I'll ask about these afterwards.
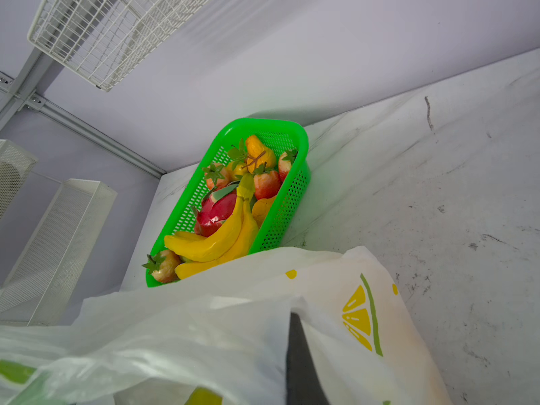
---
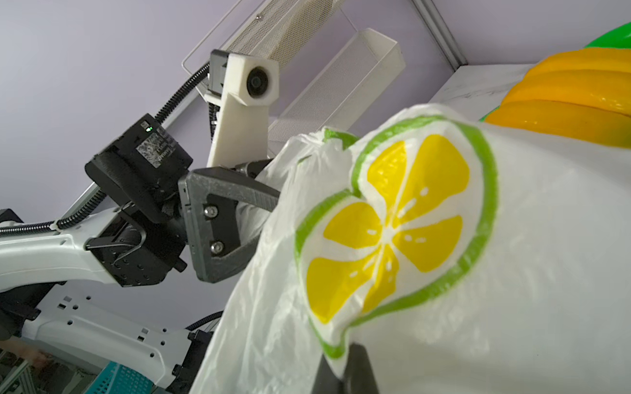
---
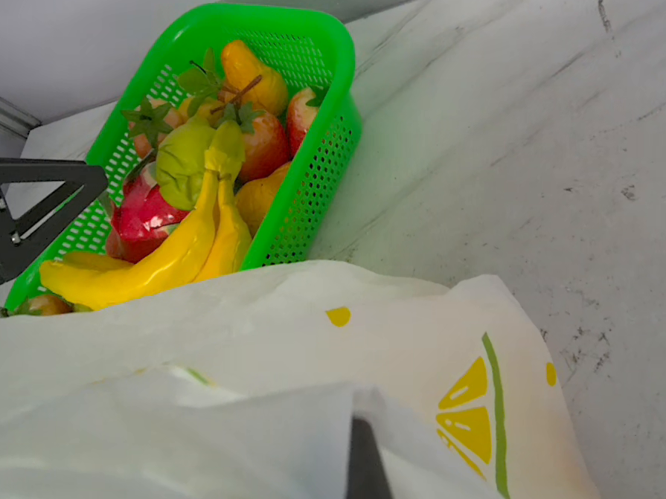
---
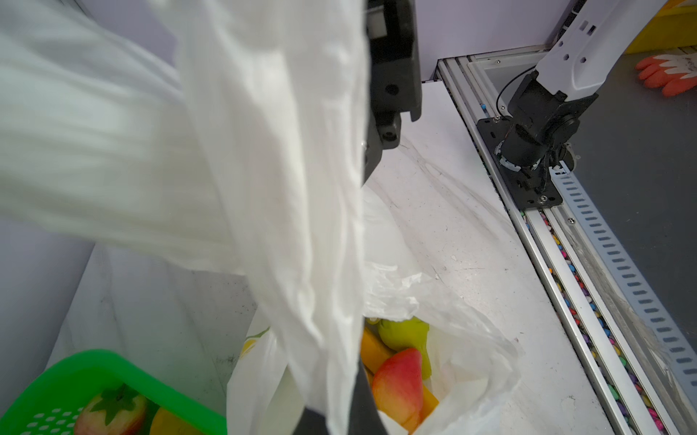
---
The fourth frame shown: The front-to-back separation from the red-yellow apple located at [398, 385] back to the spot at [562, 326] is 10.5 cm.
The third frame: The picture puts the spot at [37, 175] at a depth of 30.3 cm.
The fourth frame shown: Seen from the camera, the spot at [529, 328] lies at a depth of 32.8 cm.
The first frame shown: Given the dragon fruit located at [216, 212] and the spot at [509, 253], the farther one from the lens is the dragon fruit located at [216, 212].
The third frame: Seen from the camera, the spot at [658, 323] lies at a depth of 30.9 cm.
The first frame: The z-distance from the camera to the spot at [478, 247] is 26.4 cm.
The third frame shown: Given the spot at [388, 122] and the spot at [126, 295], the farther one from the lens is the spot at [388, 122].
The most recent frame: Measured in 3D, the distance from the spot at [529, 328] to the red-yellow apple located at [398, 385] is 22.1 cm.
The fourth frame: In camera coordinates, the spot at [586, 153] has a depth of 45.5 cm.
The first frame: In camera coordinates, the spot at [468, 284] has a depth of 25.8 cm.
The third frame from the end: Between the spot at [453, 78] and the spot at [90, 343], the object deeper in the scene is the spot at [453, 78].
